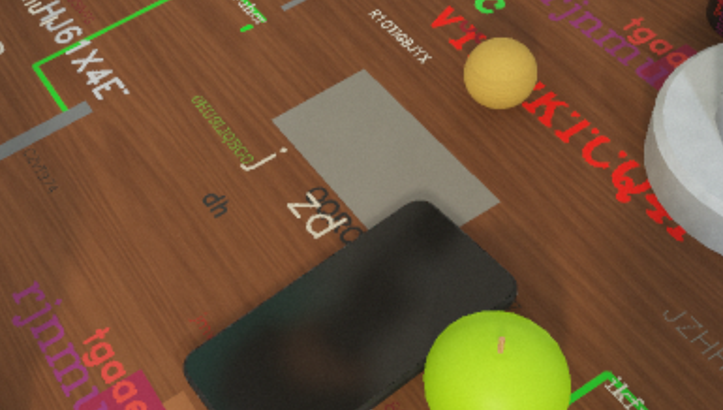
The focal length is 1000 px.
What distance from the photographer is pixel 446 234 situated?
0.524 meters

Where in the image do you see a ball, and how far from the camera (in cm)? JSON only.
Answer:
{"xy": [500, 72], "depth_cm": 55.2}

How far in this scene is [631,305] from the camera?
0.506m

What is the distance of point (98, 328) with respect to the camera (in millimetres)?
506

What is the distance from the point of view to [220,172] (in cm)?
56.4

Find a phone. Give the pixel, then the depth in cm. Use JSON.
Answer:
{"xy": [342, 335], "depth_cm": 49.1}

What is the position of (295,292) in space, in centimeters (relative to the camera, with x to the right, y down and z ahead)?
(-3.3, 4.4, 50.6)

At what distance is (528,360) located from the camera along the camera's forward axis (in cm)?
42.8

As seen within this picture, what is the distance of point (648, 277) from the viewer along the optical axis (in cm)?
51.5

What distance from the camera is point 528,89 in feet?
1.844

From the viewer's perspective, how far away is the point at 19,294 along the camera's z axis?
520 millimetres
